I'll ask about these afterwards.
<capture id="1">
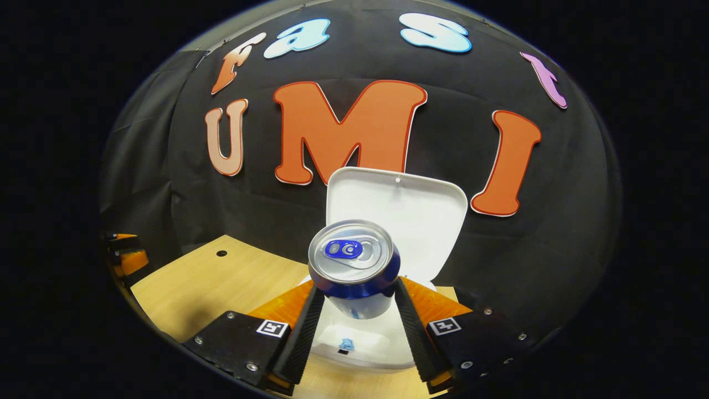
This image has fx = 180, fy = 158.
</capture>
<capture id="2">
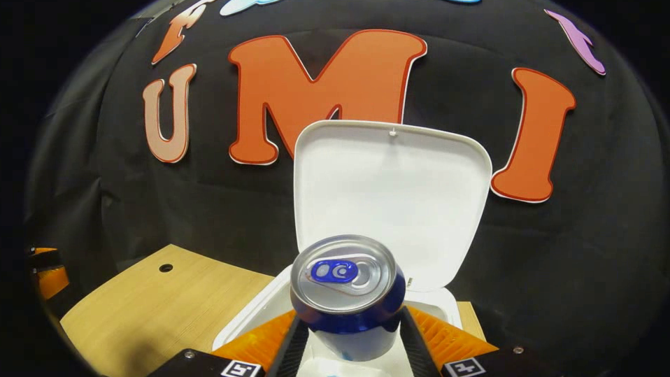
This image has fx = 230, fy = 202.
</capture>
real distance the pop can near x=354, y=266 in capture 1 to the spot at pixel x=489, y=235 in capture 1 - 442 mm
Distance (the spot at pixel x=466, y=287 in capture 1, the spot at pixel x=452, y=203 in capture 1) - 509 mm
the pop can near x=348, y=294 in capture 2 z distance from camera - 90 mm
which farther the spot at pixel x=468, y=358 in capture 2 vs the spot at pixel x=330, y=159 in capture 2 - The spot at pixel x=330, y=159 in capture 2
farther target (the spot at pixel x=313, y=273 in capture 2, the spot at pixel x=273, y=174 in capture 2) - The spot at pixel x=273, y=174 in capture 2
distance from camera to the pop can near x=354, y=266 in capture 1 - 95 mm
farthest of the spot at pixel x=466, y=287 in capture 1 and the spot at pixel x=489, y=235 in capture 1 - The spot at pixel x=466, y=287 in capture 1
